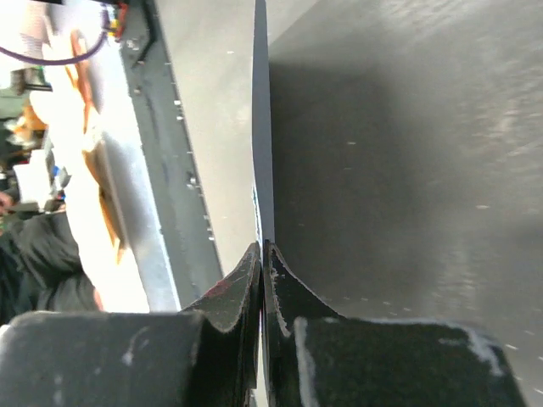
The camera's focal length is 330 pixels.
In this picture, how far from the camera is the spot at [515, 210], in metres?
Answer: Roughly 0.141 metres
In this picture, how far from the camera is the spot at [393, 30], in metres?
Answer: Roughly 0.169 metres
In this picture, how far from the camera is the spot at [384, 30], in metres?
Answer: Roughly 0.172 metres
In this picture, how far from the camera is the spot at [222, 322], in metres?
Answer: Roughly 0.068 metres
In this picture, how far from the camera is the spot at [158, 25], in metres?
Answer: Roughly 0.360 metres
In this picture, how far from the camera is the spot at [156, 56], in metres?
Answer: Roughly 0.372 metres
